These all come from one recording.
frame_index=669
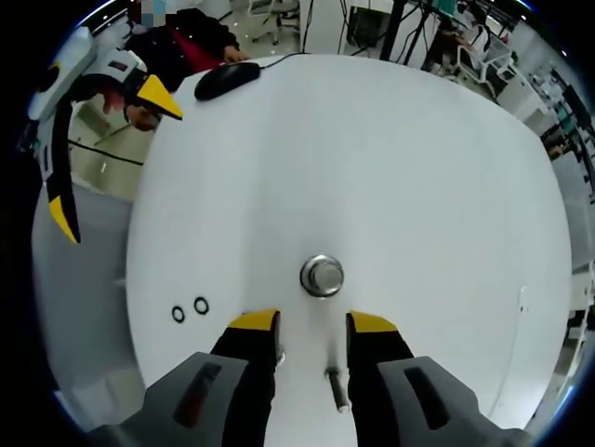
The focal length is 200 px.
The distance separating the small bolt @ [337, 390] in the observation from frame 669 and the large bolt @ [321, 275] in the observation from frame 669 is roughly 10.6 cm.
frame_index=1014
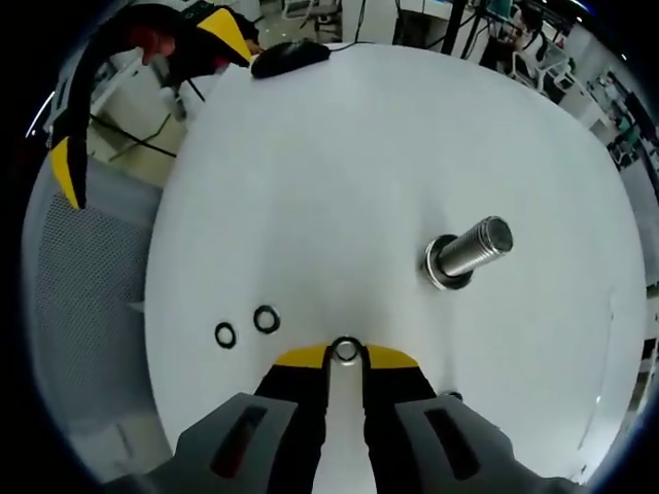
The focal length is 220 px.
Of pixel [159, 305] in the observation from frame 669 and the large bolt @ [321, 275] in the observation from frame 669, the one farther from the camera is pixel [159, 305] in the observation from frame 669.
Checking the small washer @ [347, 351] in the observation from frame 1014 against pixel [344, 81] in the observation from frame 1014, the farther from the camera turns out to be pixel [344, 81] in the observation from frame 1014.
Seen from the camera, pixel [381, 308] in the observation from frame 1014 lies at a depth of 13.5 cm.
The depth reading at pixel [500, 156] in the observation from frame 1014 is 16.7 cm.
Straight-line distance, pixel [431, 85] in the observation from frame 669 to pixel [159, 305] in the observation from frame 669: 55.9 cm.
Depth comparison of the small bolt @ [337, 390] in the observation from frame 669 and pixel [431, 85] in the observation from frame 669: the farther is pixel [431, 85] in the observation from frame 669.
